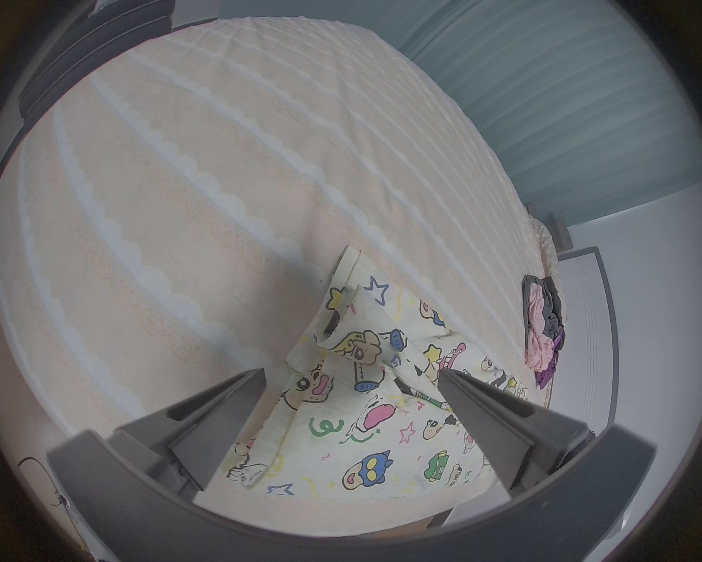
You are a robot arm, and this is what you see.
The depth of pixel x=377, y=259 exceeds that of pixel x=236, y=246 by 2.5 inches.
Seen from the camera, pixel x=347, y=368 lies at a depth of 4.7 inches.
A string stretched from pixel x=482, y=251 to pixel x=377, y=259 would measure 10.8 inches.
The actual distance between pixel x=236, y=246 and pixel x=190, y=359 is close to 3.2 inches.
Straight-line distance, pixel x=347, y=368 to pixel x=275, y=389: 2.1 inches.
